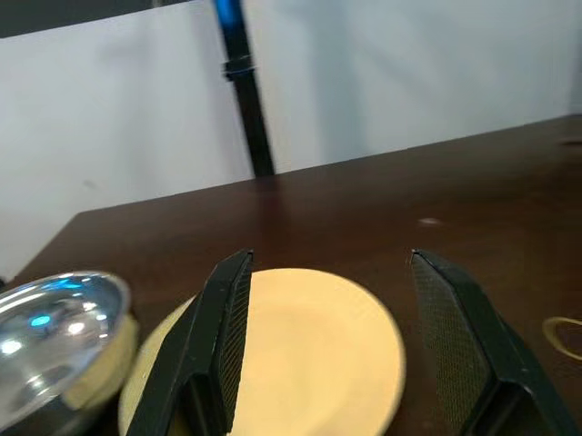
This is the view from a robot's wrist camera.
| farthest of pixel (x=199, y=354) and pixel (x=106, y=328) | pixel (x=106, y=328) |
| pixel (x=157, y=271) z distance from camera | 0.418 m |
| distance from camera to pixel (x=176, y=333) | 0.073 m |
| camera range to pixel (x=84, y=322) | 0.280 m |
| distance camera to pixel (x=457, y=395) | 0.077 m |
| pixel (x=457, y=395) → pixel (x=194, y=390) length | 0.054 m |
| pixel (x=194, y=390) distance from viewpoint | 0.065 m |
